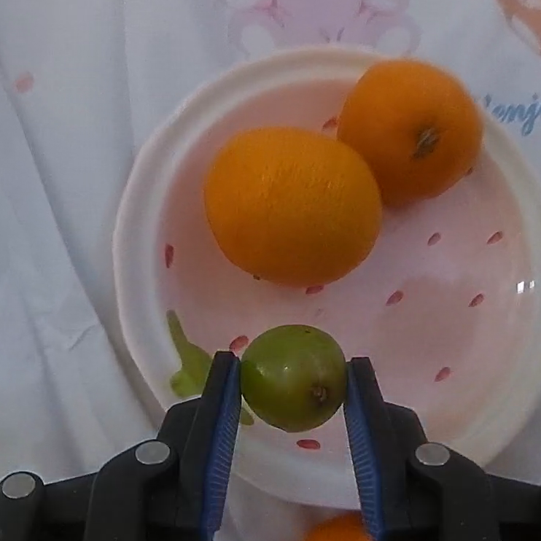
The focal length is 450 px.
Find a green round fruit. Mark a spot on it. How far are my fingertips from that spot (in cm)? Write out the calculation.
Where the fingertips would meet: pixel (288, 373), depth ≈ 13.1 cm
Green round fruit: pixel (293, 378), depth ≈ 11.1 cm
Ahead = object depth - fingertip depth = 11.1 - 13.1 = -2.0 cm
Right of the fingertips ≈ 0.1 cm
Down from the fingertips ≈ -0.4 cm
Straight-line distance = √(ahead² + right² + down²) = √((-2.0)² + 0.1² + (-0.4)²) = 2.0 cm
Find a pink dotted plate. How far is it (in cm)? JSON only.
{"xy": [455, 302], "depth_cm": 20.0}
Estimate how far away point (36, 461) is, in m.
0.136
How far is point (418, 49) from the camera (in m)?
0.221
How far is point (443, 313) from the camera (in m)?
0.198
